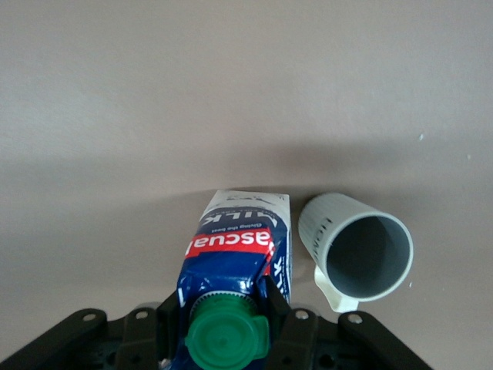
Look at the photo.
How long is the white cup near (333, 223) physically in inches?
4.5 inches
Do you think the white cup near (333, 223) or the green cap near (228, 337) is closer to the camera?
The green cap
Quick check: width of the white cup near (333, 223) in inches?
3.2 inches
